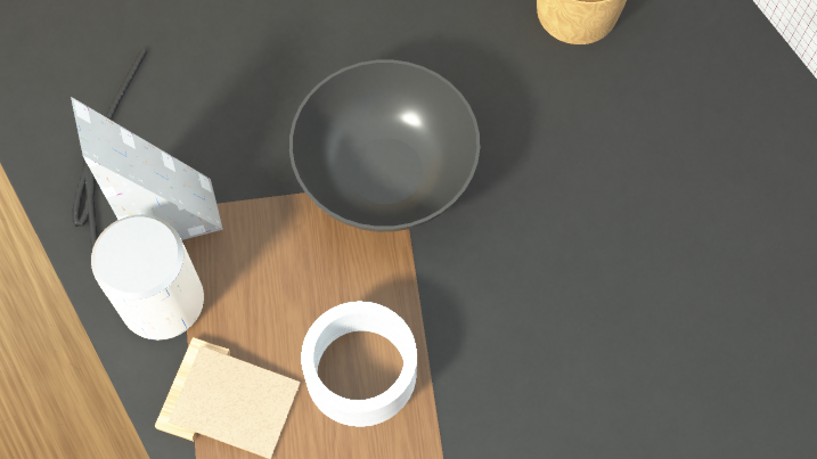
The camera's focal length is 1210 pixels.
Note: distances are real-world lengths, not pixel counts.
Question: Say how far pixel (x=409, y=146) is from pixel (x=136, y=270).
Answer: 29.3 cm

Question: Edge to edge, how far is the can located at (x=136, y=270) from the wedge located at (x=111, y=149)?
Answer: 1.6 cm

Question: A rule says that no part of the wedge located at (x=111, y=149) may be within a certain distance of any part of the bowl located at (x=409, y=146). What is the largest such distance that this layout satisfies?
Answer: 8.9 cm

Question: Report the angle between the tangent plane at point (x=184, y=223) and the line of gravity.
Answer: 0°

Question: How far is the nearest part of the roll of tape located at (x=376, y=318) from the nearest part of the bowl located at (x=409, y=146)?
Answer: 6.3 cm

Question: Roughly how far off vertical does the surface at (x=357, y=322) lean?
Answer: 0°

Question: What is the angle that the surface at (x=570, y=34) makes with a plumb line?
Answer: 6°

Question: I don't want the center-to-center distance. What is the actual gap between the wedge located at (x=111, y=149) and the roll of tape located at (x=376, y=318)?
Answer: 13.8 cm

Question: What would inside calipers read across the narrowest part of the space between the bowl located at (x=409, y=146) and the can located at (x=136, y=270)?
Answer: 11.3 cm

